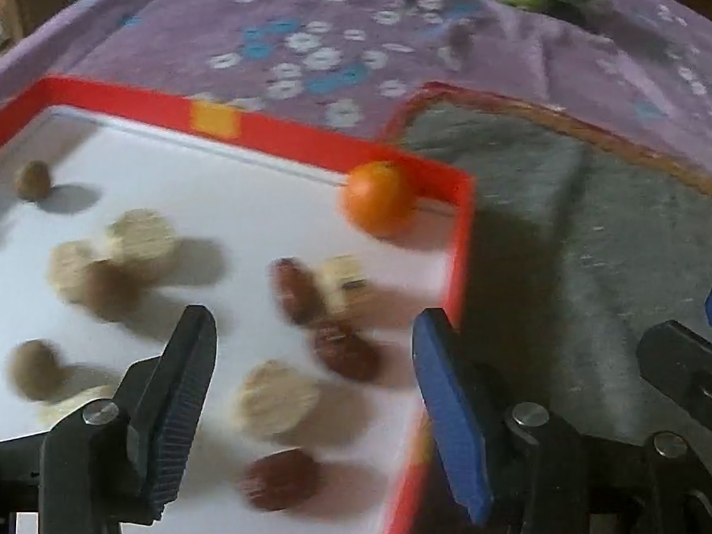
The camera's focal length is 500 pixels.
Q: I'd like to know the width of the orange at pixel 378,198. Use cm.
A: approximately 3.2 cm
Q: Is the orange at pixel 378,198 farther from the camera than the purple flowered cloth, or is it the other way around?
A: the purple flowered cloth
